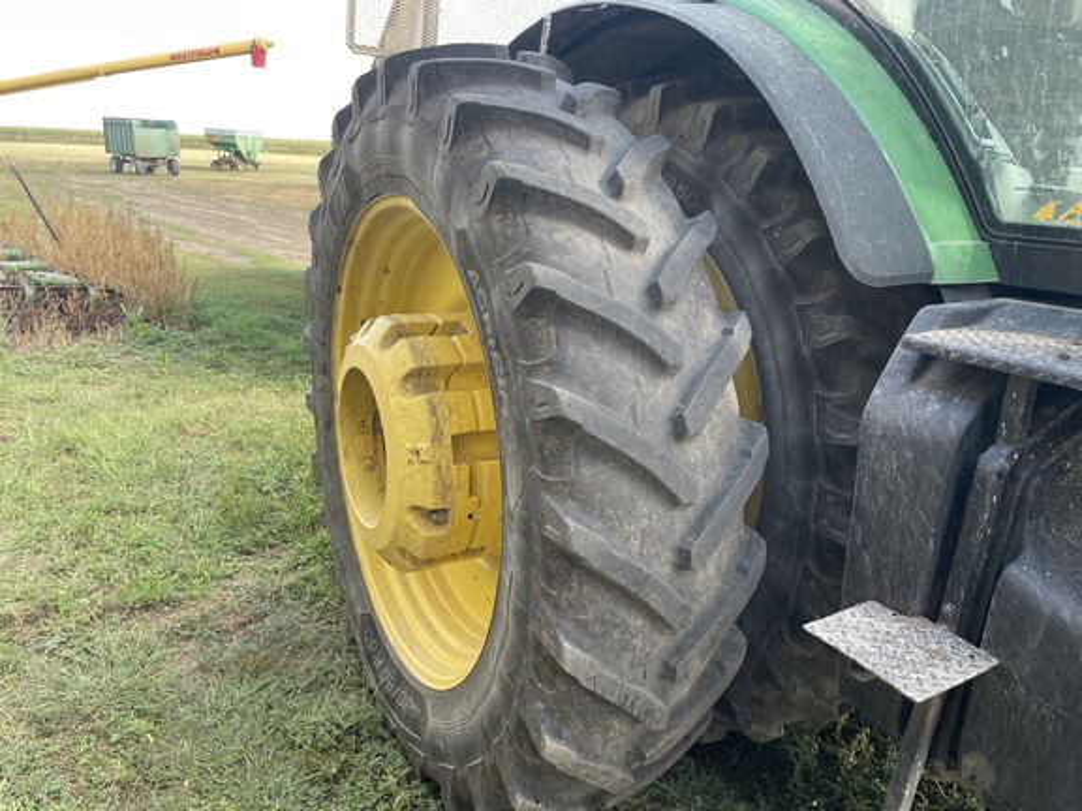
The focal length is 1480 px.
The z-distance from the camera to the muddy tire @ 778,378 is 3.7 metres.
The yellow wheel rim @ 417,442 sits 4.0 metres from the camera.
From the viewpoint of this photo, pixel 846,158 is 3.4 metres away.
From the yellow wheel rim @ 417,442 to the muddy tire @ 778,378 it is 1.0 metres.
